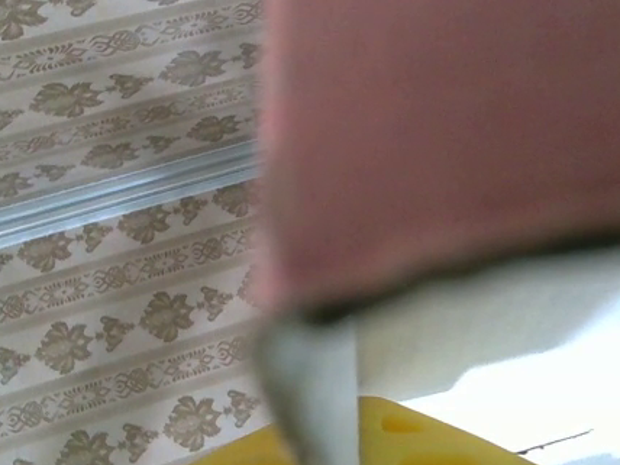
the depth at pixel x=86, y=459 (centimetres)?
72.5 centimetres
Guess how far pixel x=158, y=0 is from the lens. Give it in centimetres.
49.6 centimetres
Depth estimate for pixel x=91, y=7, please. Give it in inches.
19.0 inches
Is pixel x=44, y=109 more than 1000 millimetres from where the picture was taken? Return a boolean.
false
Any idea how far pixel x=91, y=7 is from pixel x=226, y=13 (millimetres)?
120 millimetres
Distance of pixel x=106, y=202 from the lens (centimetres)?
79.6 centimetres
